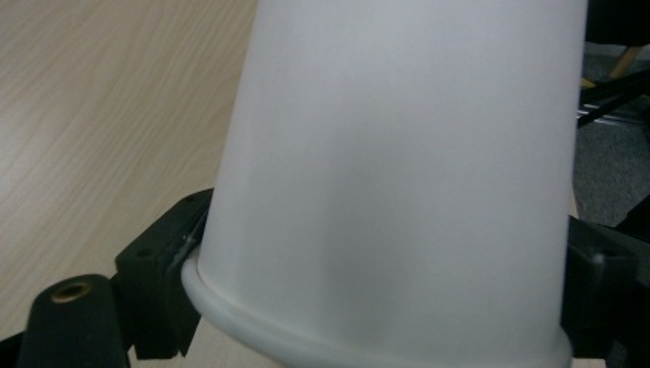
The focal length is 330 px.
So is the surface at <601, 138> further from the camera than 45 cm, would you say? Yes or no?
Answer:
Yes.
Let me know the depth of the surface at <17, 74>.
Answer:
25.9 cm.
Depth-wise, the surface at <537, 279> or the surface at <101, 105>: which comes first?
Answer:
The surface at <537, 279>.
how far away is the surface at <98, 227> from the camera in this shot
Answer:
20.0 cm.
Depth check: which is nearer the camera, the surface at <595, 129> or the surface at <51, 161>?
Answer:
The surface at <51, 161>.
